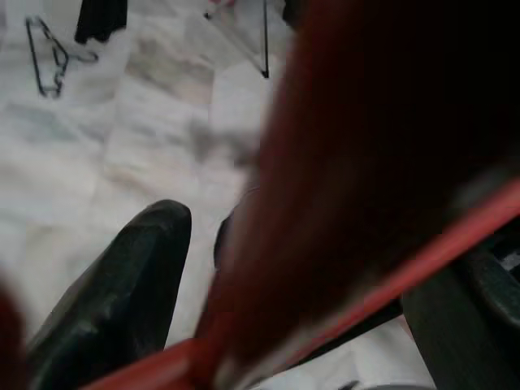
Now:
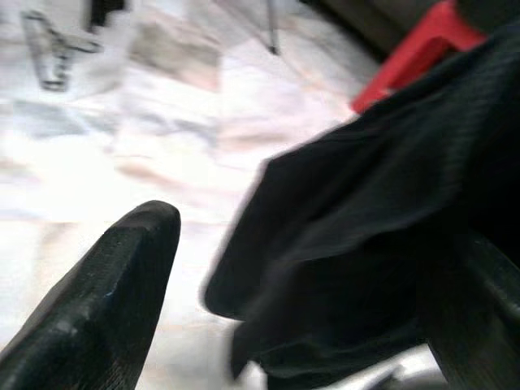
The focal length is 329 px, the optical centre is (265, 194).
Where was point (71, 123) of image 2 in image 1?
[65, 130]
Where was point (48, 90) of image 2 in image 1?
[45, 96]
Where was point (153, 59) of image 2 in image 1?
[149, 74]
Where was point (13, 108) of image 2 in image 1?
[10, 111]
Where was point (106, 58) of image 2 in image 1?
[103, 70]
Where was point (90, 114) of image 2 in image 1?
[84, 122]
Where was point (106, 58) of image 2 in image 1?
[103, 69]
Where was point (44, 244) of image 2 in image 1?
[28, 245]
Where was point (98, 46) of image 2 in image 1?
[97, 57]
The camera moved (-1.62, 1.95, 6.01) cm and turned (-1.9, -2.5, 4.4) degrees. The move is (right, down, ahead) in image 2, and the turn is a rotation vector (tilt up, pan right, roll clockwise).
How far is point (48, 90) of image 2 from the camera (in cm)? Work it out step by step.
Same point in image 1: (45, 96)
Lens distortion: small
With the camera's turn undone = (45, 96) rotated by (1.9, 2.5, -4.4) degrees = (56, 103)
Parallax in y = 103 − 90 = 13 px
Pixels from centre = 103 − 194 = -91 px
Depth = (focal length × move down − pixels from centre × move ahead) / parallax = (329 × 1.95 − (-91) × 6.01) / 13 = (641.55 − (-546.91)) / 13 = 1188.46 / 13 = 91.4 cm
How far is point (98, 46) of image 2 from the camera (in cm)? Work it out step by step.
Same point in image 1: (97, 57)
Lens distortion: small
With the camera's turn undone = (97, 57) rotated by (1.9, 2.5, -4.4) degrees = (102, 60)
Parallax in y = 60 − 46 = 14 px
Pixels from centre = 60 − 194 = -134 px
Depth = (focal length × move down − pixels from centre × move ahead) / parallax = (329 × 1.95 − (-134) × 6.01) / 14 = (641.55 − (-805.34)) / 14 = 1446.89 / 14 = 103.3 cm
